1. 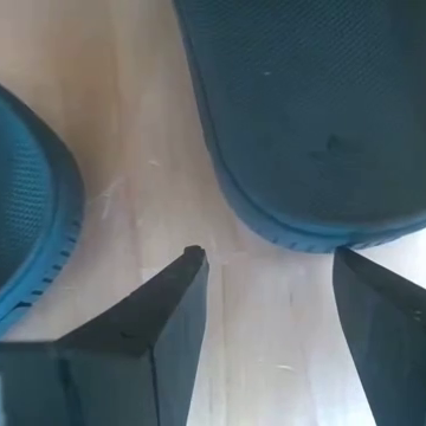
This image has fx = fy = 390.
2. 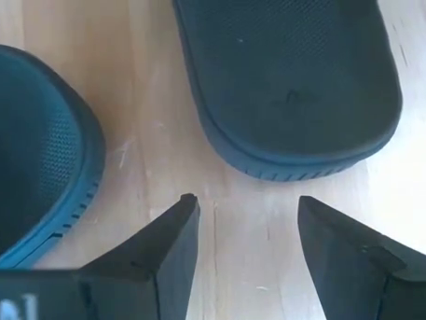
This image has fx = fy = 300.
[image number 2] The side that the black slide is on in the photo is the right.
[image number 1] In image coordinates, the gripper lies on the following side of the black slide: left.
